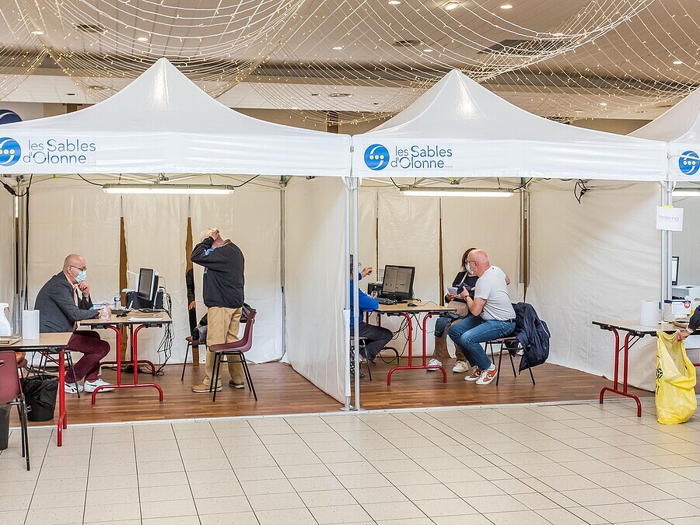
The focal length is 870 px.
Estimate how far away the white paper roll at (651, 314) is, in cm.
665.6
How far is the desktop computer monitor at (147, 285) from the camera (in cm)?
826.6
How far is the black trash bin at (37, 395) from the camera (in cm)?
617.6
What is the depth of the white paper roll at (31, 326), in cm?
583.2
